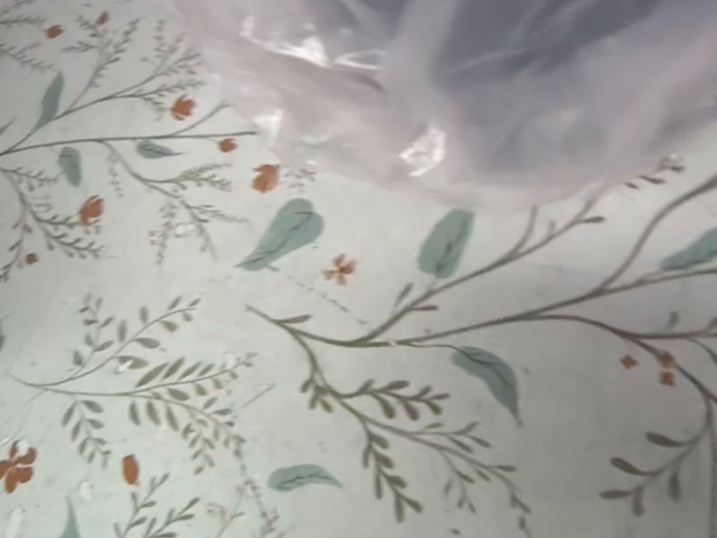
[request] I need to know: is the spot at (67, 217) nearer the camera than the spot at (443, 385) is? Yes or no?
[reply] No
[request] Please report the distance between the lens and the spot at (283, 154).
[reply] 25.2cm
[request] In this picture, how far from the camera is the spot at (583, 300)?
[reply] 19.4cm
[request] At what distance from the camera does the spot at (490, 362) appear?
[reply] 19.6cm
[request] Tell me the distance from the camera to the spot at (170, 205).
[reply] 26.2cm
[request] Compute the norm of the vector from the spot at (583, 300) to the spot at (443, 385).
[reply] 4.9cm
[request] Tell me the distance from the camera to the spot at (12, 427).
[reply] 24.9cm
